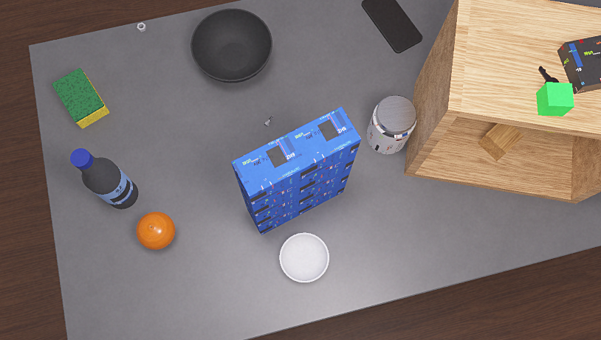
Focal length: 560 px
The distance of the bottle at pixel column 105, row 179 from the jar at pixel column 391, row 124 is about 50.3 cm.
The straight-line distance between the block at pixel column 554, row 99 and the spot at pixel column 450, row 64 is 15.2 cm.
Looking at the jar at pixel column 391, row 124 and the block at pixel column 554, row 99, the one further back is the jar.
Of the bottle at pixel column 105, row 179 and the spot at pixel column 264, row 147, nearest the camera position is the spot at pixel column 264, row 147.
